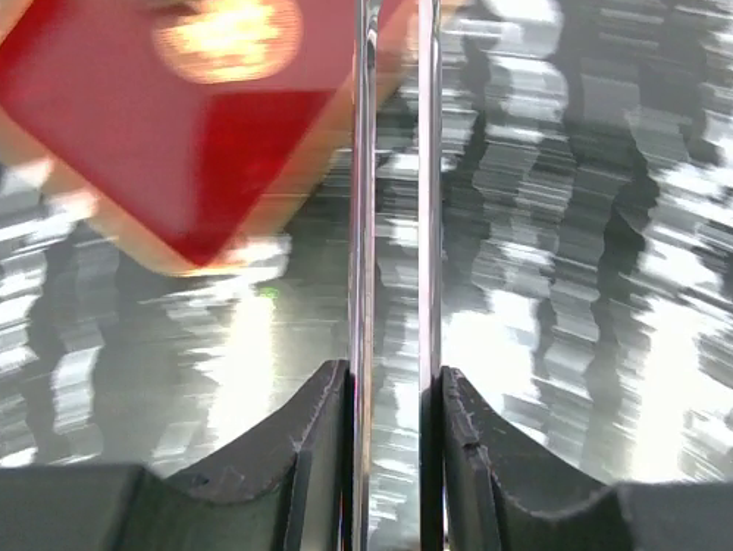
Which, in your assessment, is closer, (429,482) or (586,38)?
(429,482)

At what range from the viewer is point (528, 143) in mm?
328

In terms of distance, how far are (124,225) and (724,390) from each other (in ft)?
1.22

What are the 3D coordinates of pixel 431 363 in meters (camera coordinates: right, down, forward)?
(0.014, 0.020, 0.127)

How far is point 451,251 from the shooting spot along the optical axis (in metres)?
0.33

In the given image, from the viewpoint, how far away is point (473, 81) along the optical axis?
0.33m

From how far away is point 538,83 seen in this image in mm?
325

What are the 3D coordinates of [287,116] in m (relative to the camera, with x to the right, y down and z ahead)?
(-0.043, -0.087, 0.323)

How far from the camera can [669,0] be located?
322mm

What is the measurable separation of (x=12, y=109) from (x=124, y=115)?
5.9 centimetres

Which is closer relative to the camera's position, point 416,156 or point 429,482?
point 429,482

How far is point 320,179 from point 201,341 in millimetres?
115

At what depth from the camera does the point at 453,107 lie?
0.33 metres

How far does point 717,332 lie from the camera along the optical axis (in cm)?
33.5

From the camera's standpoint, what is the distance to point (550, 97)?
0.33 meters

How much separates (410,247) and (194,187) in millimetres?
125

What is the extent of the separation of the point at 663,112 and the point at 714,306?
12.1cm

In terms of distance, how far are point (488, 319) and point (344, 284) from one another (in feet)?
0.29

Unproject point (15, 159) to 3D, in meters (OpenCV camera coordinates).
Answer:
(-0.192, -0.063, 0.327)

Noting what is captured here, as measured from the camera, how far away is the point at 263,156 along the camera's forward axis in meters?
0.33
